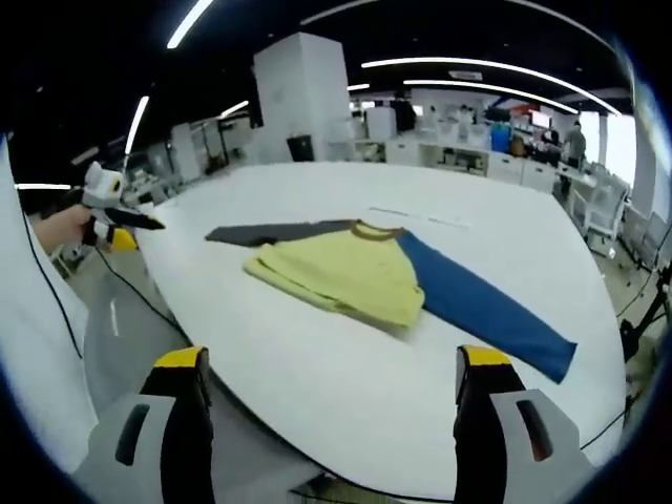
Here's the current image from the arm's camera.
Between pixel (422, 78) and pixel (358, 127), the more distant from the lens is pixel (422, 78).
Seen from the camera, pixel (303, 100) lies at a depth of 2.50 meters.
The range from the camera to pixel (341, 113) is 2.98 meters.
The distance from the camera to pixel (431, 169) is 1.00 meters.
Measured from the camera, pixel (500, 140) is 1.60 meters away.
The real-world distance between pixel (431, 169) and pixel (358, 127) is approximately 1.92 meters.
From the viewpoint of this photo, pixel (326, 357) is 0.27 meters away.
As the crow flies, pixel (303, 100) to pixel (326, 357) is 3.16 meters.
